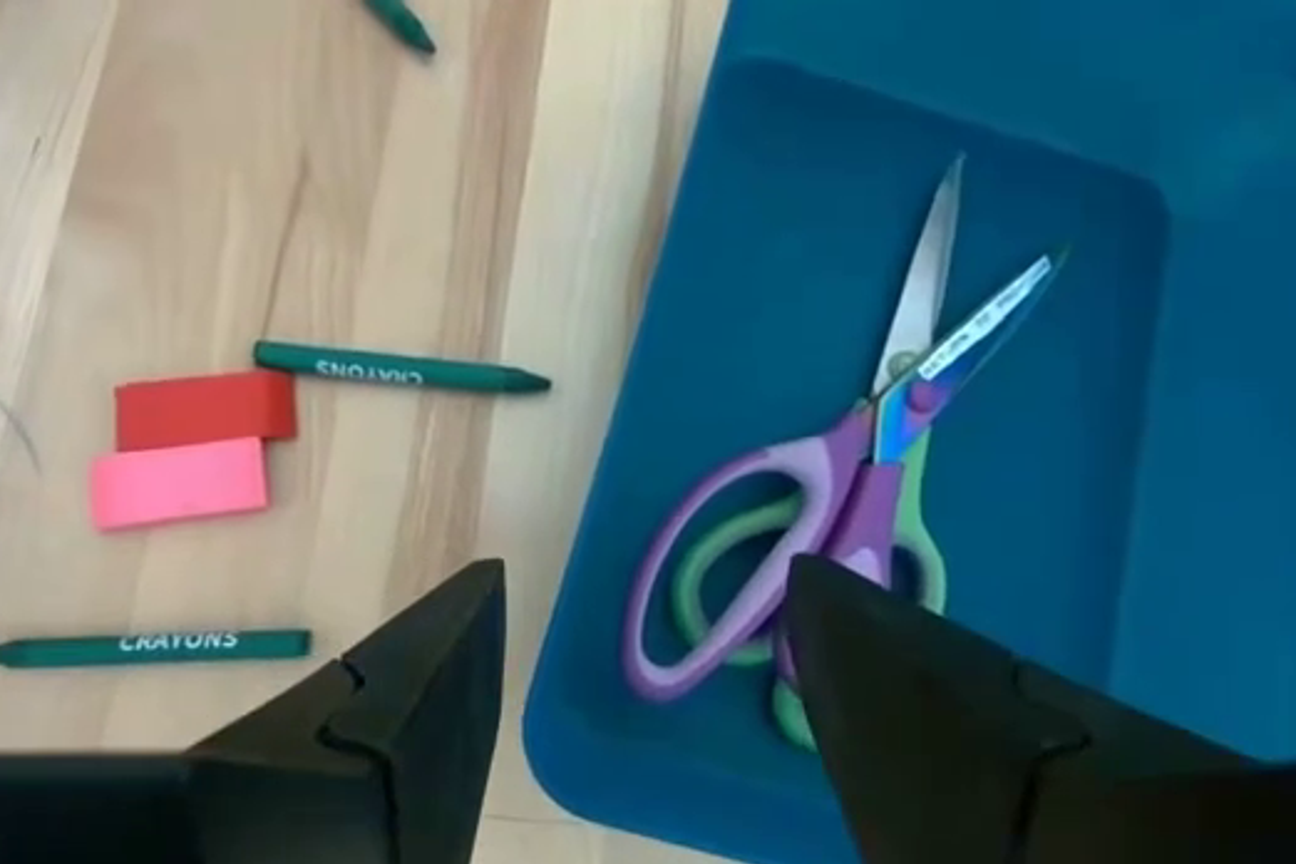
1. Can you estimate how far the dark blue bin seen at (1160, 373) is from the pink eraser seen at (180, 485)?
A) 31 cm B) 51 cm C) 19 cm D) 11 cm
A
2. Do you know how wide the red eraser seen at (207, 408) is?
A) 3 cm B) 2 cm
B
3. How long is the red eraser seen at (207, 408) in reality?
A) 40 cm B) 5 cm C) 10 cm D) 20 cm
B
4. I'm wondering how far the red eraser seen at (207, 408) is from the bare worktop seen at (142, 197).
A) 3 cm B) 4 cm C) 7 cm D) 13 cm
C
